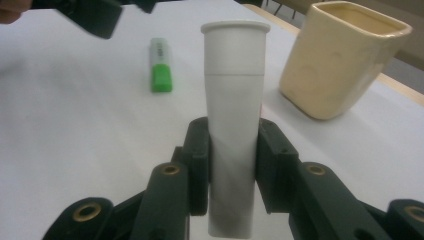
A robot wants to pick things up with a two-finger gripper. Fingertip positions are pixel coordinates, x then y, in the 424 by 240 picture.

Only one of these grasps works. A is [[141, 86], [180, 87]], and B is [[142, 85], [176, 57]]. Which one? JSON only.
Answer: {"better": "B", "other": "off_balance"}

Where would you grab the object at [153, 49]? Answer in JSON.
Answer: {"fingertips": [[142, 64], [177, 64]]}

